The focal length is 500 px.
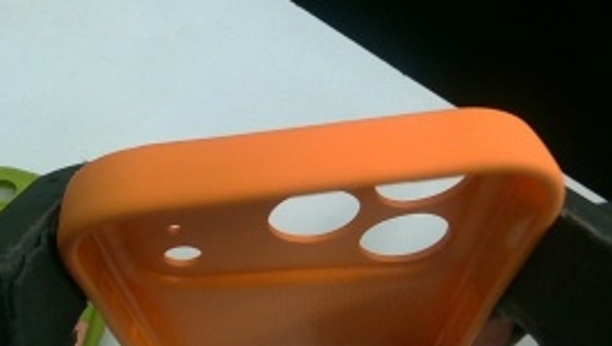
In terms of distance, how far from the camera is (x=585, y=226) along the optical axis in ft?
0.240

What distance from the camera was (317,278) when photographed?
91 mm

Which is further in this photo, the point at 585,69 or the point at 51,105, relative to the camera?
the point at 585,69

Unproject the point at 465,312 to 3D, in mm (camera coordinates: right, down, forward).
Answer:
(30, 26, 98)

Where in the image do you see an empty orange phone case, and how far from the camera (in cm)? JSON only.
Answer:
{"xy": [312, 276], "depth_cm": 9.0}

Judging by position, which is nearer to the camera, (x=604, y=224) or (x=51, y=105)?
(x=604, y=224)

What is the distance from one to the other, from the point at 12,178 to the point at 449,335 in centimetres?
19.7

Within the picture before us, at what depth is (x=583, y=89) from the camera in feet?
2.397

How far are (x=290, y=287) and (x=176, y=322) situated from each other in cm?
2.4

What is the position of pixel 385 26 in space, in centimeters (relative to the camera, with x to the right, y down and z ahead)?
(14.2, -26.7, 91.4)

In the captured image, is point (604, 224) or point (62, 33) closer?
point (604, 224)

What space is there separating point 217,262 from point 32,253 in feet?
0.099

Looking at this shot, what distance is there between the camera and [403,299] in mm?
98

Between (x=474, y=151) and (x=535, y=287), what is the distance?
1.31 inches

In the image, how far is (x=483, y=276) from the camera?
8.9cm

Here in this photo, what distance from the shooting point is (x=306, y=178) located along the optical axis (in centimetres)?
6.1

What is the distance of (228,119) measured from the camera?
0.322 meters

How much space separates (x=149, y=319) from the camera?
0.306 feet
